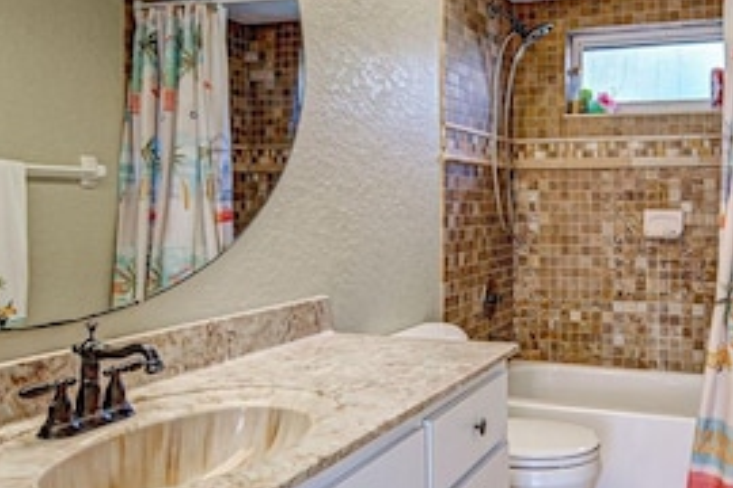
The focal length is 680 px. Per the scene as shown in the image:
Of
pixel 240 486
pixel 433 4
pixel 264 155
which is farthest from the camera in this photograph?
pixel 433 4

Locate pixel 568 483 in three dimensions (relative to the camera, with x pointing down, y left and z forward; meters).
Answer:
(0.74, -0.64, 2.04)

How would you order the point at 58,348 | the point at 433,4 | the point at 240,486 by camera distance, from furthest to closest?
the point at 433,4, the point at 58,348, the point at 240,486

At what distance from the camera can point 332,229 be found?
2023 millimetres

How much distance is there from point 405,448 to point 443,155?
1.54m

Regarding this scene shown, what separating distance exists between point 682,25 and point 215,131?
2.37 metres

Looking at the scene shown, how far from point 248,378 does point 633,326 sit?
2.24 m

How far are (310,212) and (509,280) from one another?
67.0 inches

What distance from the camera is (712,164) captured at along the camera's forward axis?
290cm

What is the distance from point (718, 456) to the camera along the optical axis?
88.6 inches

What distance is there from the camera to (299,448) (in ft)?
3.54

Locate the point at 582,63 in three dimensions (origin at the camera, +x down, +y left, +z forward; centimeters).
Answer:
(-91, -109, 324)

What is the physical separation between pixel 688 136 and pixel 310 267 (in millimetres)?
1981

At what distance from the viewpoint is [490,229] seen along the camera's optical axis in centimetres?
312

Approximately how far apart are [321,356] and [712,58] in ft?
7.95

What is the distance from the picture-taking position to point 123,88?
143cm

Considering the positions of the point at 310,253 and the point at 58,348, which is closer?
the point at 58,348

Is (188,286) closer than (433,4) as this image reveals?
Yes

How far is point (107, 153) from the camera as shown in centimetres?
141

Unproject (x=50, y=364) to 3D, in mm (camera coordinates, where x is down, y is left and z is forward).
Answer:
(204, 517, 1328)

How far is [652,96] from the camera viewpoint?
10.1ft

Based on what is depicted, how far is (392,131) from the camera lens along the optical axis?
229cm

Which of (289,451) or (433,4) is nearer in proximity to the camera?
(289,451)
